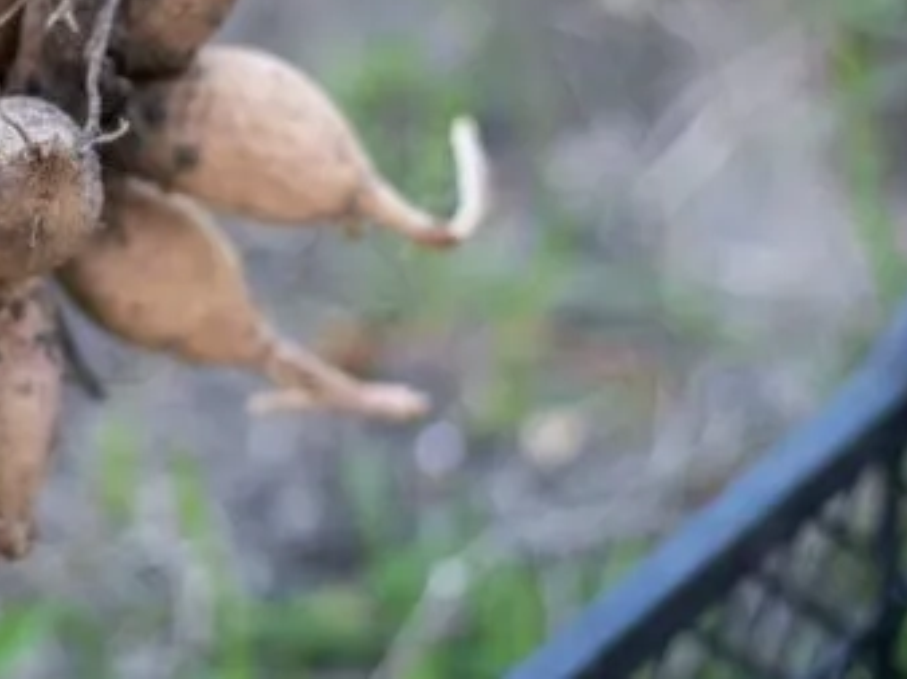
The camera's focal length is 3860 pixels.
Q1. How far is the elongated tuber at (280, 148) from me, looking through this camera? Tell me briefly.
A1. About 74.0 centimeters.

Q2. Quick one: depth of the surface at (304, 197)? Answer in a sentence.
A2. That's 74.8 centimeters.

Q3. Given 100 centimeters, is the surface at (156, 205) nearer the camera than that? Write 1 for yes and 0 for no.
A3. 1

